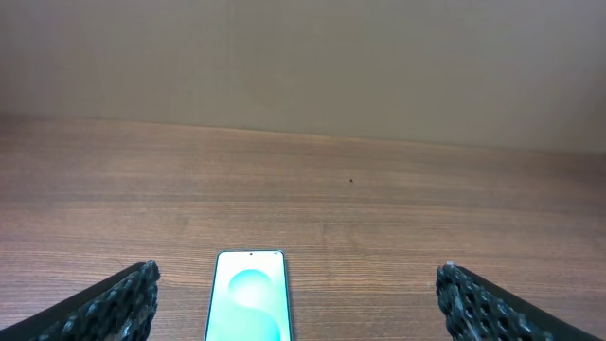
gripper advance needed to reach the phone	11.4 cm.
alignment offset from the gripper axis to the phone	4.6 cm left, 15.1 cm down.
